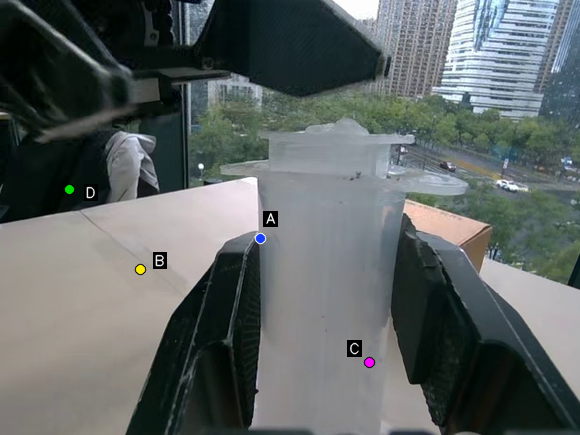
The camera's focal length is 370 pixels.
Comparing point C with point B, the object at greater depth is point B.
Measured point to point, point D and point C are 912 millimetres apart.
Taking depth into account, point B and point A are 384 millimetres apart.
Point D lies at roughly 828 millimetres from the camera.
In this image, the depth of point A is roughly 91 millimetres.
